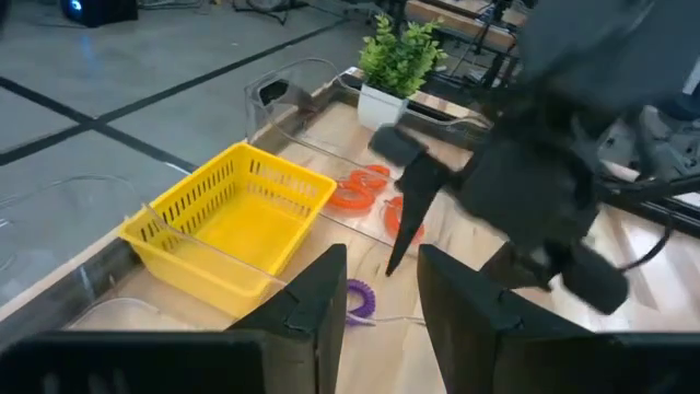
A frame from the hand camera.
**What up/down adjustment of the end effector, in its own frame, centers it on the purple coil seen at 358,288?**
Move the gripper 13.3 centimetres down.

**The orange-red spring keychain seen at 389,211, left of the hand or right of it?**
Easy: right.

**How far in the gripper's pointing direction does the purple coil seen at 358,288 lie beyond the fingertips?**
18.5 centimetres in the pointing direction.

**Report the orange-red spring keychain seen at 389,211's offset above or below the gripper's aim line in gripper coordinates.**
It's 10.1 centimetres down.

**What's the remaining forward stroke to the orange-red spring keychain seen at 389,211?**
Roughly 29.6 centimetres.

